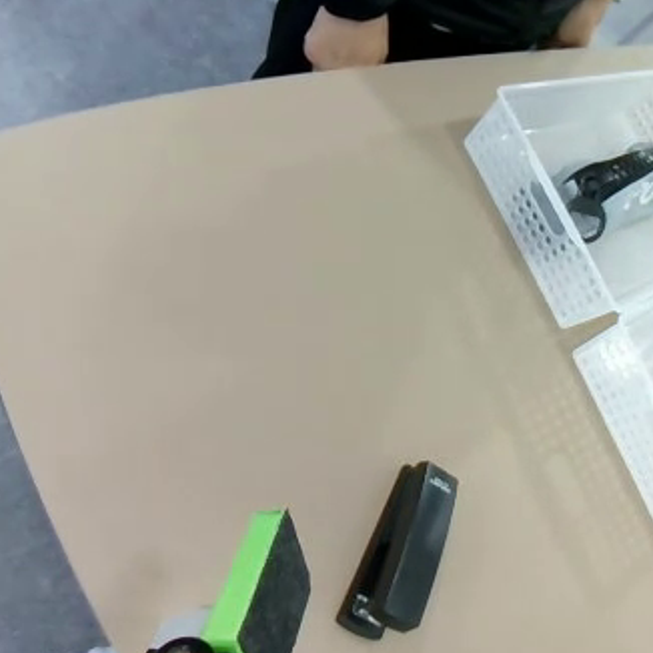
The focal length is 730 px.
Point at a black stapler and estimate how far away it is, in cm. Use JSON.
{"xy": [391, 585], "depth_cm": 40.6}
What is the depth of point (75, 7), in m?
1.480
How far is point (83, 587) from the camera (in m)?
0.364
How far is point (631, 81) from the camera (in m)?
0.718
